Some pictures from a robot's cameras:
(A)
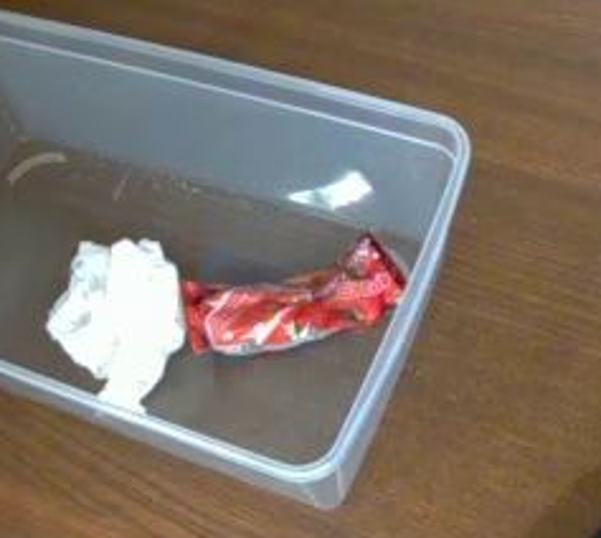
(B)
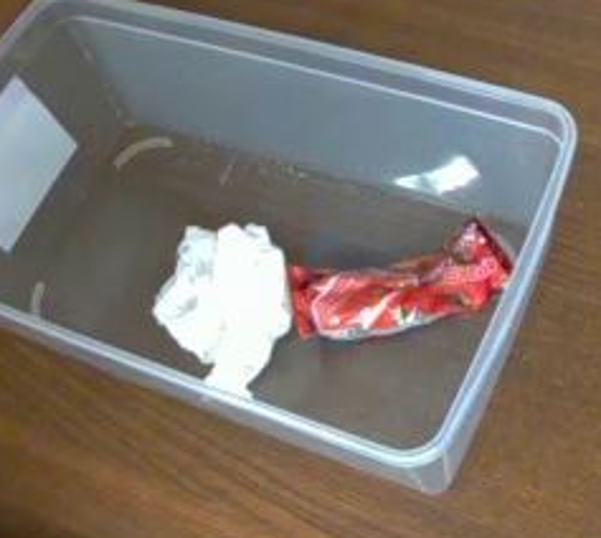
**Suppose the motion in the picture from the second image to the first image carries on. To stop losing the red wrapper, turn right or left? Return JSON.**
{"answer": "left"}

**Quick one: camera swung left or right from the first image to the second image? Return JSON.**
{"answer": "left"}

